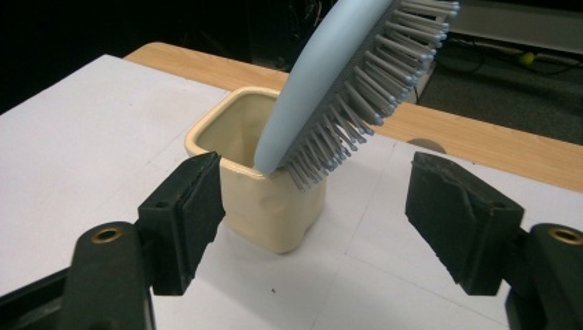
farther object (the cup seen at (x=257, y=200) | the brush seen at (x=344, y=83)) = The cup
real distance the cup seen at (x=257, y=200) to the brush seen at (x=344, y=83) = 11 cm
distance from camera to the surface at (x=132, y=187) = 32 cm
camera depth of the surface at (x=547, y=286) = 6 cm
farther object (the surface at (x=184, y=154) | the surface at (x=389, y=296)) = The surface at (x=184, y=154)
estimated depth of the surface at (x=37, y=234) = 29 cm
